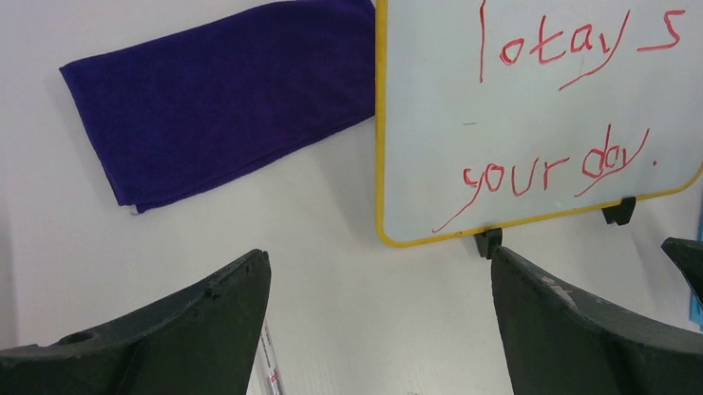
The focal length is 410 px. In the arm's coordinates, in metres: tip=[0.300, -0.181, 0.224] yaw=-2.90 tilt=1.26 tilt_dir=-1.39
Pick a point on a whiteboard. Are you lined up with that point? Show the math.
Whiteboard: pixel (563, 82)
Going straight down, the gripper lands at: (335, 320)
Offset right in the image ≈ 0.153 m
Offset up in the image ≈ 0.159 m
Image right, in the arm's axes = (cos(yaw), sin(yaw)) = (cos(-2.90), sin(-2.90)) = (-0.971, -0.239)
Image up, in the arm's axes = (-sin(yaw), cos(yaw)) = (0.239, -0.971)
Move = offset right × image right + offset up × image up = 0.153 × (-0.971, -0.239) + 0.159 × (0.239, -0.971) = (-0.111, -0.191) m
New position = tip + move = (0.300, -0.181) + (-0.111, -0.191) = (0.189, -0.372) m
Distance to move = √((-0.111)² + (-0.191)²) = 0.221 m
Lined up (within 0.02 m)? 0.221 ≥ 0.02, so no
